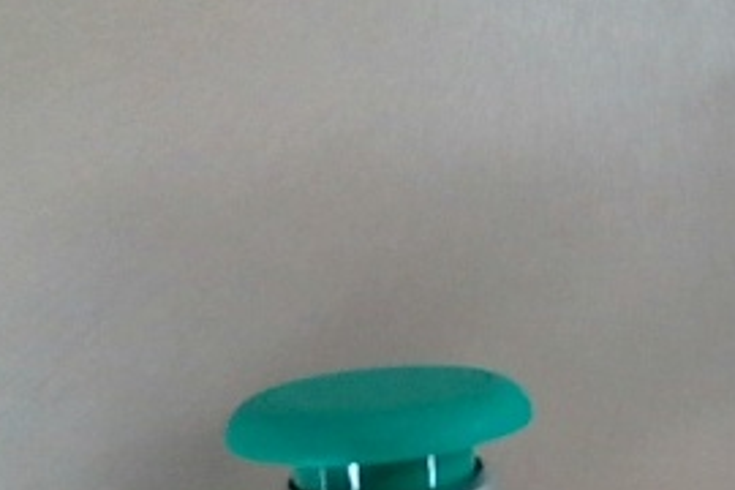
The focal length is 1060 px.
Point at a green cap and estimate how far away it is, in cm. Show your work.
Pixel: (379, 436)
Endpoints: (227, 435), (510, 435)
Size in the image = 510 - 227 = 283 px
Real size ≈ 3.7 cm
Distance = focal length * real size / size in the image = 1060 * 3.7 / 283 = 13.9 cm
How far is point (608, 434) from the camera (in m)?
0.283
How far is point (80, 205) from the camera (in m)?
0.265
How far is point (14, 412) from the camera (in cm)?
27.8
